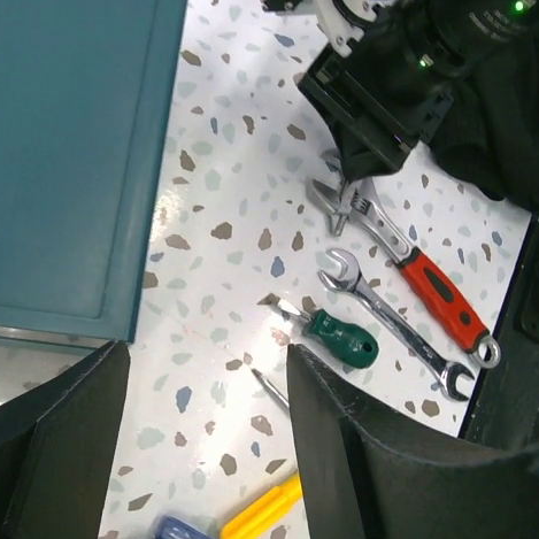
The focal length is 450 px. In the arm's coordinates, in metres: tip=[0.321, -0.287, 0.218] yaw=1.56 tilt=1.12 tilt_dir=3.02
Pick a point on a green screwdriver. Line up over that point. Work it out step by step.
Green screwdriver: at (339, 335)
Going straight down, the gripper lands at: (155, 379)
Offset right in the image ≈ 0.144 m
Offset up in the image ≈ 0.036 m
Image right, in the arm's axes = (cos(yaw), sin(yaw)) = (cos(1.56), sin(1.56)) = (0.011, 1.000)
Image up, in the arm's axes = (-sin(yaw), cos(yaw)) = (-1.000, 0.011)
Move = offset right × image right + offset up × image up = 0.144 × (0.011, 1.000) + 0.036 × (-1.000, 0.011) = (-0.034, 0.144) m
Goal = tip + move = (0.321, -0.287) + (-0.034, 0.144) = (0.287, -0.143) m
Distance to move = √((-0.034)² + 0.144²) = 0.148 m
Lined up already (within 0.02 m)? 0.148 ≥ 0.02, so no
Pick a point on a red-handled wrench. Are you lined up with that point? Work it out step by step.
Red-handled wrench: at (443, 298)
Going straight down, the gripper lands at: (155, 379)
Offset right in the image ≈ 0.258 m
Offset up in the image ≈ 0.075 m
Image right, in the arm's axes = (cos(yaw), sin(yaw)) = (cos(1.56), sin(1.56)) = (0.011, 1.000)
Image up, in the arm's axes = (-sin(yaw), cos(yaw)) = (-1.000, 0.011)
Move = offset right × image right + offset up × image up = 0.258 × (0.011, 1.000) + 0.075 × (-1.000, 0.011) = (-0.072, 0.259) m
Goal = tip + move = (0.321, -0.287) + (-0.072, 0.259) = (0.249, -0.028) m
Distance to move = √((-0.072)² + 0.259²) = 0.269 m
Lined up (within 0.02 m)? 0.269 ≥ 0.02, so no
